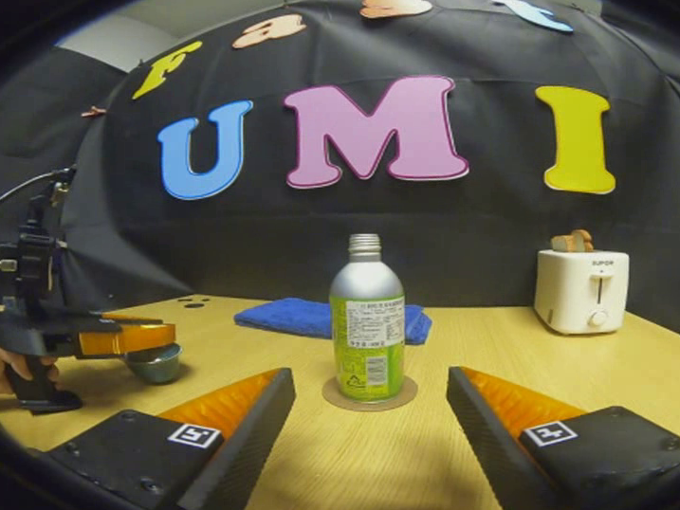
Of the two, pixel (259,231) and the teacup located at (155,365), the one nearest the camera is the teacup located at (155,365).
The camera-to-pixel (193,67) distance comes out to 62.1 centimeters.
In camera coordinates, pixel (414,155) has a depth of 54.0 centimeters.
